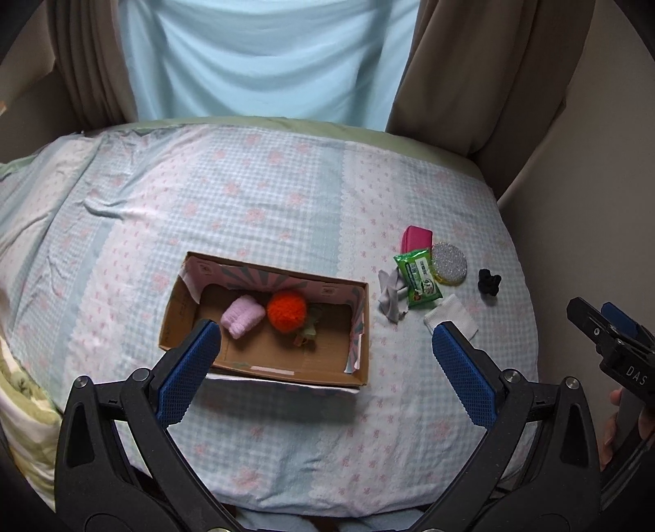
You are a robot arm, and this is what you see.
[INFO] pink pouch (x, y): (417, 239)
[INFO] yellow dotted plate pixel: Not in this picture.
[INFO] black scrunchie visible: YES.
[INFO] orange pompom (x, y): (286, 310)
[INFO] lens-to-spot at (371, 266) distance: 545 millimetres.
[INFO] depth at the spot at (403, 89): 706 millimetres.
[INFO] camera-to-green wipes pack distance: 491 millimetres.
